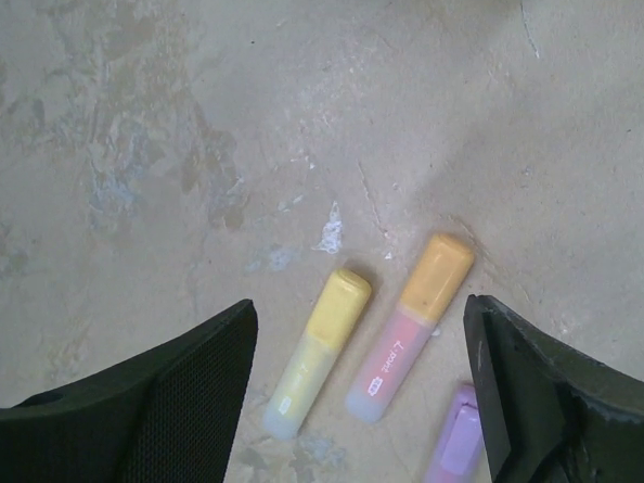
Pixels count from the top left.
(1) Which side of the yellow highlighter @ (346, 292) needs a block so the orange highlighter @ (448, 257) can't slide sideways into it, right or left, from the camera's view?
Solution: right
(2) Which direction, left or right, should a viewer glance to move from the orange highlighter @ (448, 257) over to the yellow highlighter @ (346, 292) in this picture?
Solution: left
